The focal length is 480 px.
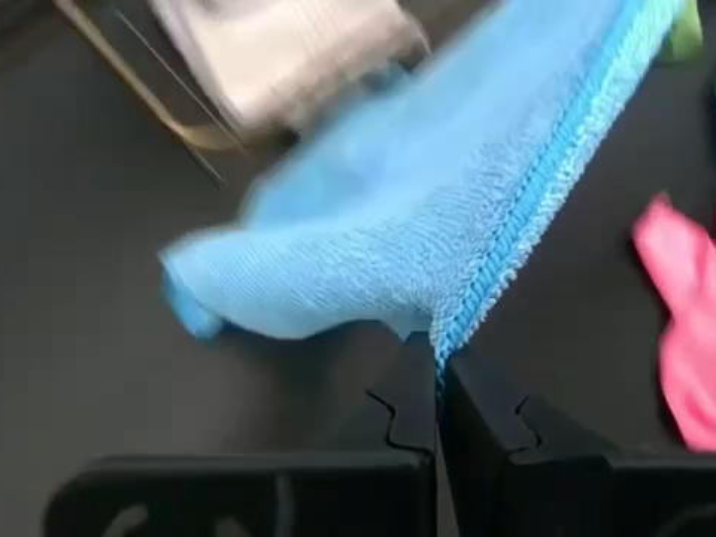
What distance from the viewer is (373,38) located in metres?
0.394

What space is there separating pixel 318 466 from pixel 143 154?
1.250 feet

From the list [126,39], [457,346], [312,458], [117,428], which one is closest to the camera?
[312,458]

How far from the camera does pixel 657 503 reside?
1.35 inches

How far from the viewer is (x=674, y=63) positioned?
46.9 centimetres

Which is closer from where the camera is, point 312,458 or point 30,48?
point 312,458

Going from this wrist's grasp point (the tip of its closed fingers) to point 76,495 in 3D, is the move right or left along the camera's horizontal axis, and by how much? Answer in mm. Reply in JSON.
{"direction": "left", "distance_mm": 38}

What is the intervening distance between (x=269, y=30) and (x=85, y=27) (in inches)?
5.51

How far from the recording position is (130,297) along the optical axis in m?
0.342

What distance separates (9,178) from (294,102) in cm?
20.6

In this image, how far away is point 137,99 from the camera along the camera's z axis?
1.240 ft

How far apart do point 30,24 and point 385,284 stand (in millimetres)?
401

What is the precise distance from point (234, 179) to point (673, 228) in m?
0.374

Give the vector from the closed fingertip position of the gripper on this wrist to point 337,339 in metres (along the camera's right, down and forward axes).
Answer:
(-0.032, 0.032, 0.246)

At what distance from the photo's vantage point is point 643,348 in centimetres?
38.8

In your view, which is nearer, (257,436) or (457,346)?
(457,346)

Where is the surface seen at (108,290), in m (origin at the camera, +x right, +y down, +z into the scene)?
(-0.171, 0.015, 0.341)

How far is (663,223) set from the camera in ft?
1.339

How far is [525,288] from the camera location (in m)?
0.385

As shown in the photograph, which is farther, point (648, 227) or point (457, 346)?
point (648, 227)

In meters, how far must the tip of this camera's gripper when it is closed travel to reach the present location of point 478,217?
0.035

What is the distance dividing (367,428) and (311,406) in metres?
0.289

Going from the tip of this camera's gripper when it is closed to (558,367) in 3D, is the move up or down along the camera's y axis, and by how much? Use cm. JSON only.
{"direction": "down", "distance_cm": 5.9}

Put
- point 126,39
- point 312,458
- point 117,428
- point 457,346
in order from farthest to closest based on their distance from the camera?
1. point 126,39
2. point 117,428
3. point 457,346
4. point 312,458

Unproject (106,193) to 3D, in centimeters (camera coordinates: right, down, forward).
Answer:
(-18.0, -5.4, 35.8)

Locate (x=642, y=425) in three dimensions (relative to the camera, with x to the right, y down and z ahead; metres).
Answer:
(0.229, 0.127, 0.371)

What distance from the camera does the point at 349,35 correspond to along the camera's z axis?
0.391m
